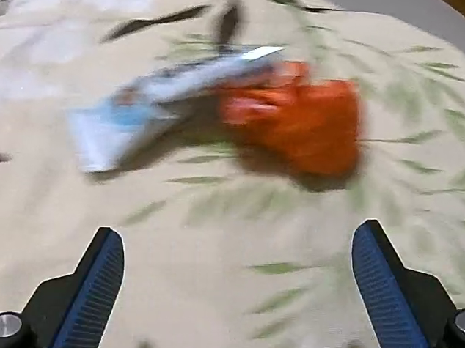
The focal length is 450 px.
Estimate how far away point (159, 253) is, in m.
0.164
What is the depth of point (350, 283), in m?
0.155
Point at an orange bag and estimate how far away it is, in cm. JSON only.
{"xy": [309, 124], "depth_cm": 18.0}
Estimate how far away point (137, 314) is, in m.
0.146
